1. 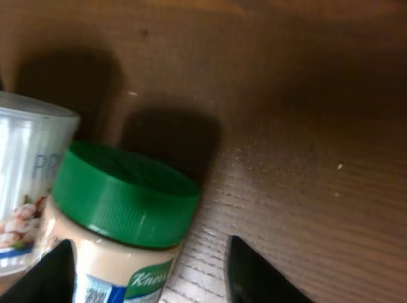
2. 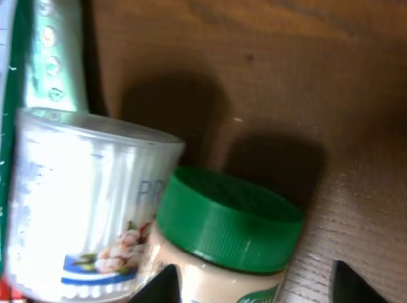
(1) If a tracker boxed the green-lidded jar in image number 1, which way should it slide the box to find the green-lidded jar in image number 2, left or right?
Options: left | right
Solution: right
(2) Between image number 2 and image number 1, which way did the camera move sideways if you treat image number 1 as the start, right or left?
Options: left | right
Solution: left
